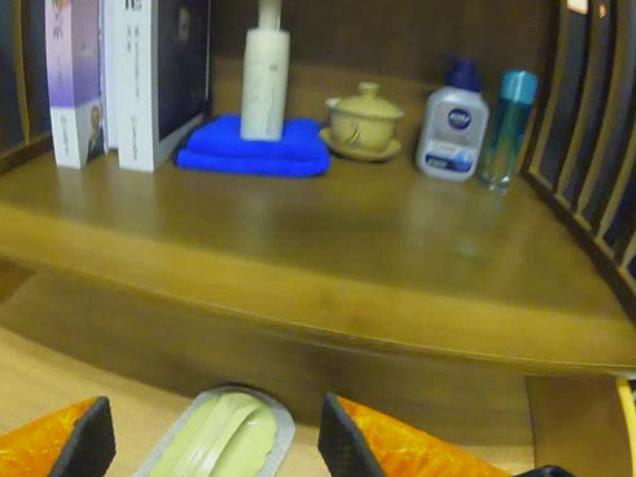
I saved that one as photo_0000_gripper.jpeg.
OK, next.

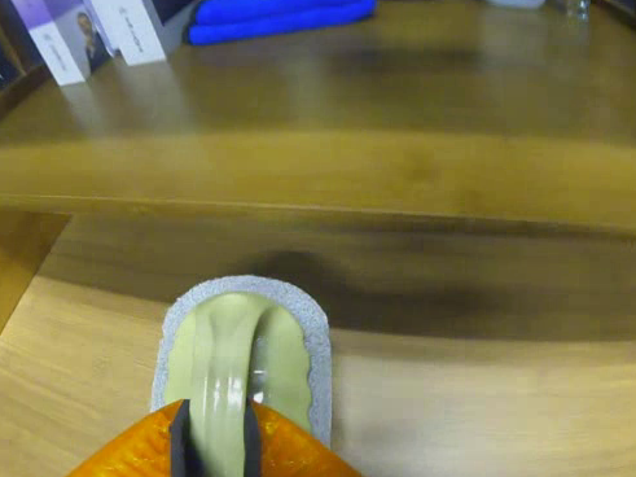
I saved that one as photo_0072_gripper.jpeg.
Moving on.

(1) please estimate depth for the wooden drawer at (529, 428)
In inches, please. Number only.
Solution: 7.2
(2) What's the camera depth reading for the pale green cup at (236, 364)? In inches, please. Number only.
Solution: 5.4
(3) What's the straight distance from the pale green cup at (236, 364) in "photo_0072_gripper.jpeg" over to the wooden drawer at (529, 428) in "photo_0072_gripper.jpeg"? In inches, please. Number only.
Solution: 6.5
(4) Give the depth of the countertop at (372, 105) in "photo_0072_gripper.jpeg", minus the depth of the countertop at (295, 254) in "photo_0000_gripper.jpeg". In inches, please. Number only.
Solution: -2.7
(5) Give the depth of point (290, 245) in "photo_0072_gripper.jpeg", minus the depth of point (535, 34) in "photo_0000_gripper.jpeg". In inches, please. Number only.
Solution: -4.4
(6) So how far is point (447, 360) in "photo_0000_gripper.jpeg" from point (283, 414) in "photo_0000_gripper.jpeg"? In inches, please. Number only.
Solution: 4.9
